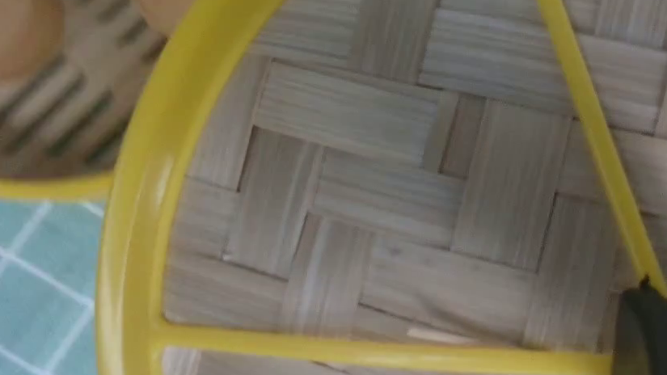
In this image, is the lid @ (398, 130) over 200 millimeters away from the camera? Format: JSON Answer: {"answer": false}
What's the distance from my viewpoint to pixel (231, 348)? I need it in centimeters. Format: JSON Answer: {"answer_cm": 14.9}
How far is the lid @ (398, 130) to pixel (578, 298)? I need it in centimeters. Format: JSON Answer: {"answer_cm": 4.5}
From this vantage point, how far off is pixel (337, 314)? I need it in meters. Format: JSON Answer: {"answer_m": 0.142}
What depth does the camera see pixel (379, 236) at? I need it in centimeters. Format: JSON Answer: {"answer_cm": 14.0}
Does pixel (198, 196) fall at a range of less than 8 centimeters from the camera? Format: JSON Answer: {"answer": false}
